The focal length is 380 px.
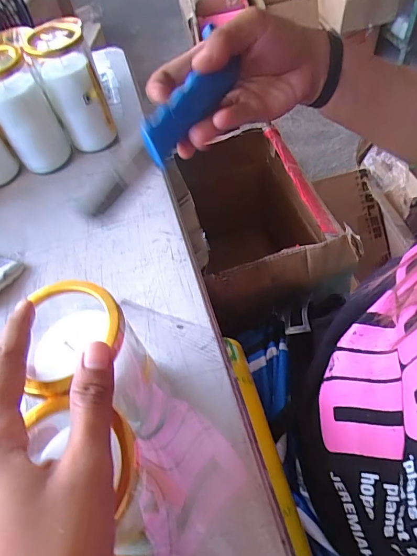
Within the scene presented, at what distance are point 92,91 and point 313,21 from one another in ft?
5.84

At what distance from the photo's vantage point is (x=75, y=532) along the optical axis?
0.13 meters

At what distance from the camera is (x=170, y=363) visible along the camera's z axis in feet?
1.12

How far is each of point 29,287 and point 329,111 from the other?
1.170 ft

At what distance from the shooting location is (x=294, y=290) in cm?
51.5

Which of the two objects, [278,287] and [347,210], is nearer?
[278,287]

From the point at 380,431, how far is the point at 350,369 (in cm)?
6.2

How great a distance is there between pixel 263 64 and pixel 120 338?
23.3 centimetres

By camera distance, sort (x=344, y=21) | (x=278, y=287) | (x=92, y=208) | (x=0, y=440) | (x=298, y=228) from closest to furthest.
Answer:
(x=0, y=440), (x=92, y=208), (x=278, y=287), (x=298, y=228), (x=344, y=21)

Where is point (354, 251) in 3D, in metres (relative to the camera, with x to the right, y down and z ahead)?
(0.201, -0.036, 0.519)

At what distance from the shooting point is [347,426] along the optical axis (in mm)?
308

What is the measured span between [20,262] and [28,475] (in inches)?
13.34

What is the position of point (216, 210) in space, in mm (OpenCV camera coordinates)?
(20, -167, 930)

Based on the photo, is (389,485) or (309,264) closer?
(389,485)

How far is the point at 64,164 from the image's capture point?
1.723 feet

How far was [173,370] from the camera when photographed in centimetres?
33.4

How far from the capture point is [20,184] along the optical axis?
1.669 feet

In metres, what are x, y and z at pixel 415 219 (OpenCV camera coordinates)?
(0.574, -0.163, 1.048)

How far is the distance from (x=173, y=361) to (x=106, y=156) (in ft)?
1.07

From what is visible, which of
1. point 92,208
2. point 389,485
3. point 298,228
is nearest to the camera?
point 92,208

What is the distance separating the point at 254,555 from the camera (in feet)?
1.04

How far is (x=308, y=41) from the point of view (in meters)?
0.30

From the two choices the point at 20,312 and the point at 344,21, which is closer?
the point at 20,312
